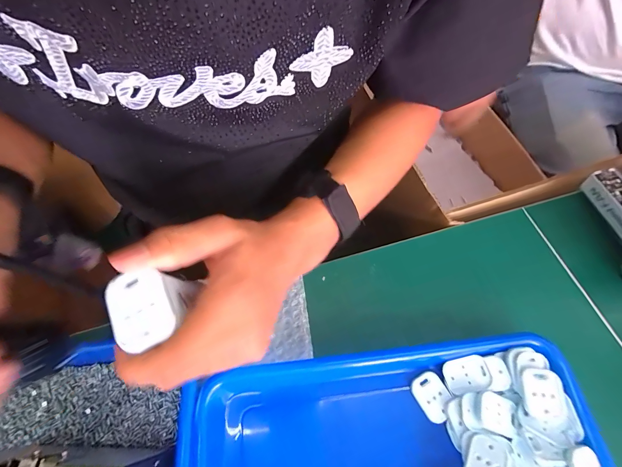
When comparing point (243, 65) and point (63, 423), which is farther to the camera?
point (63, 423)

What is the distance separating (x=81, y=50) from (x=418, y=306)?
675 mm

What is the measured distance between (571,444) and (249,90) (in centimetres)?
36.8

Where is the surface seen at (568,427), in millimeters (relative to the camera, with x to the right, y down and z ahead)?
(214, 160, 257)

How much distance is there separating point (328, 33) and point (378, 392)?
0.305 meters

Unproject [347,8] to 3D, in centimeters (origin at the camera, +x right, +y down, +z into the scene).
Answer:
(2.0, -12.5, 17.3)

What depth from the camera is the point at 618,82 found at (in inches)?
25.92

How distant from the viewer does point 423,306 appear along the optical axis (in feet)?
2.196

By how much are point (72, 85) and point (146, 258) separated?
0.446ft

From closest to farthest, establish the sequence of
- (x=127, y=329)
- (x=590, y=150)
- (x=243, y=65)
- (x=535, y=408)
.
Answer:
1. (x=127, y=329)
2. (x=243, y=65)
3. (x=535, y=408)
4. (x=590, y=150)

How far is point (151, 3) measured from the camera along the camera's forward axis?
0.146 metres

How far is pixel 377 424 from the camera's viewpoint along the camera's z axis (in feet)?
0.980

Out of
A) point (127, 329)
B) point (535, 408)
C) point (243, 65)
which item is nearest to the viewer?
point (127, 329)

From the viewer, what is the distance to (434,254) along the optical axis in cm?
64.7

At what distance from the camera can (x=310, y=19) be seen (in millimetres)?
173

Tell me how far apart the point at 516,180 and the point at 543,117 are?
5.86 inches

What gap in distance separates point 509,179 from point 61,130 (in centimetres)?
79.1

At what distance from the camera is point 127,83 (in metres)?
0.187

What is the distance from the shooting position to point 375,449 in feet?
0.956

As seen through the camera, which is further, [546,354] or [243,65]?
[546,354]

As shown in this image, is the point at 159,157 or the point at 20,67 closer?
the point at 20,67

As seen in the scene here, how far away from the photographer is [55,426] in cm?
27.5

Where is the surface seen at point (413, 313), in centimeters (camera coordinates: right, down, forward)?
(22.7, 17.6, 68.4)
